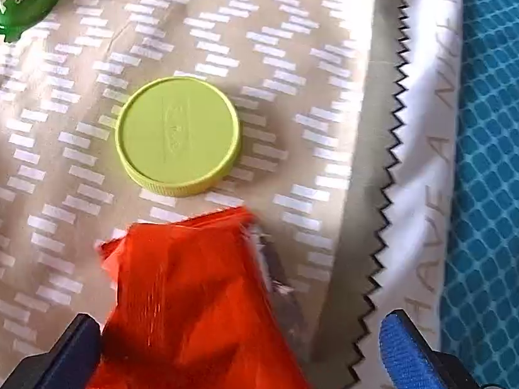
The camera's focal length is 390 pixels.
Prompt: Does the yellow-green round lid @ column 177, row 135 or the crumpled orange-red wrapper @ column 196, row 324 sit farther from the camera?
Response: yellow-green round lid

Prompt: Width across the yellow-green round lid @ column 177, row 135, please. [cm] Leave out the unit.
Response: 5.4

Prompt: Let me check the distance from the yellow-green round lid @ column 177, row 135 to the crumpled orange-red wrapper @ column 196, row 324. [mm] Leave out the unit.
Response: 85

